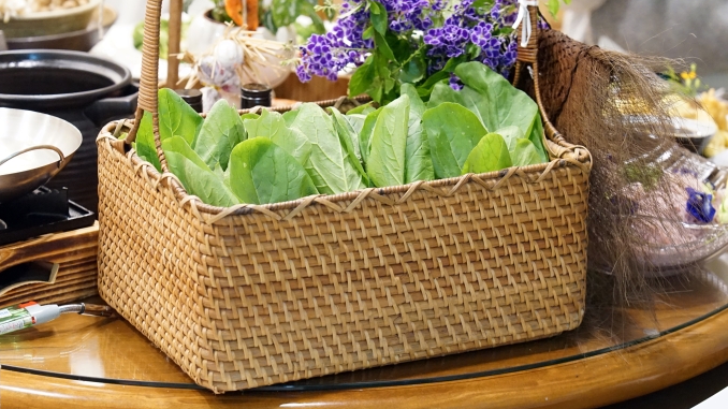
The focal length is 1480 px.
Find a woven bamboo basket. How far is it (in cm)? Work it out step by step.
Location: (338, 245)
Opposite edges: (102, 249), (583, 245)
Size in the image = √((583 - 102)² + (249 - 245)²) = 481 px
True size ≈ 44.9 cm
Distance from the camera = focal length × true size / size in the image = 1480 × 44.9 / 481 = 138.2 cm
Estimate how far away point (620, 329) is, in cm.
150.5
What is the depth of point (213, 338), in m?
1.329
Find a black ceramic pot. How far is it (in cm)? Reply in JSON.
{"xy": [47, 95], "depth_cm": 173.1}
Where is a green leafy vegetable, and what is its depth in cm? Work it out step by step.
Location: (417, 140)
Opposite edges: (411, 85), (420, 179)
Size in the image = √((420 - 411)² + (179 - 85)²) = 94 px
True size ≈ 9.2 cm
Distance from the camera = focal length × true size / size in the image = 1480 × 9.2 / 94 = 144.9 cm
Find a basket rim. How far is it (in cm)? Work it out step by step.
Location: (350, 196)
Opposite edges: (97, 141), (586, 171)
Size in the image = √((586 - 97)² + (171 - 141)²) = 490 px
True size ≈ 46.0 cm
Distance from the camera = focal length × true size / size in the image = 1480 × 46.0 / 490 = 138.9 cm
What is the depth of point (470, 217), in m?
1.397
